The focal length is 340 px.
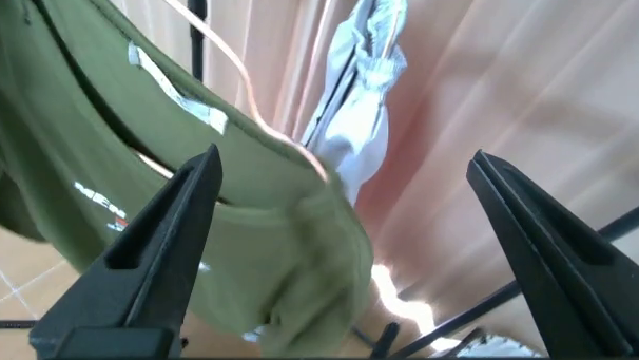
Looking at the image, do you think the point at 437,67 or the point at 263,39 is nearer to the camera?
the point at 437,67

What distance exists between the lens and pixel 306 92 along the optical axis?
0.897 metres

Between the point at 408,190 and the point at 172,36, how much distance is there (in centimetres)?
86.3

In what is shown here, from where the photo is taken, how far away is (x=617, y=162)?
1.783 ft

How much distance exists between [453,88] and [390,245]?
1.862ft

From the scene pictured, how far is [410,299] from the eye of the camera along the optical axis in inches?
46.61

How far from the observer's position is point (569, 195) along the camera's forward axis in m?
0.626

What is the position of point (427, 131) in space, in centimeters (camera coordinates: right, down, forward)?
(22.5, -10.1, 71.0)

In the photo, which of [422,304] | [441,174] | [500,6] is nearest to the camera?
[500,6]

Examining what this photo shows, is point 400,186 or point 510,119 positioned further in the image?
point 400,186

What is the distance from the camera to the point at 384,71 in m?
0.338

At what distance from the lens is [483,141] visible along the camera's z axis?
65.3cm

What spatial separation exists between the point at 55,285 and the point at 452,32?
1207mm

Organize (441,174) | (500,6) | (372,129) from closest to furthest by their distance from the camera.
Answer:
(372,129) < (500,6) < (441,174)

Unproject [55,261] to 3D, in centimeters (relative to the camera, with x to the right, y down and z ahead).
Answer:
(-79.8, 24.5, 103.0)

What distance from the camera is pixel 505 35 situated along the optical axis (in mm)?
513

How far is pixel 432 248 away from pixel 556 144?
44.9 cm

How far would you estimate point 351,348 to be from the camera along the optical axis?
3.558 ft

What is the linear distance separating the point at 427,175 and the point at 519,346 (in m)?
0.424

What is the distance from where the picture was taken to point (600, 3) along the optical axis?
430 mm

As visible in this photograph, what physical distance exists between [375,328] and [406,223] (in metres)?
0.418

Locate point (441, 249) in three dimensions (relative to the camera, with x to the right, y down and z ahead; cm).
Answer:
(33.0, 18.9, 92.5)

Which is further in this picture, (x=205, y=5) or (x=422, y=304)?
(x=422, y=304)
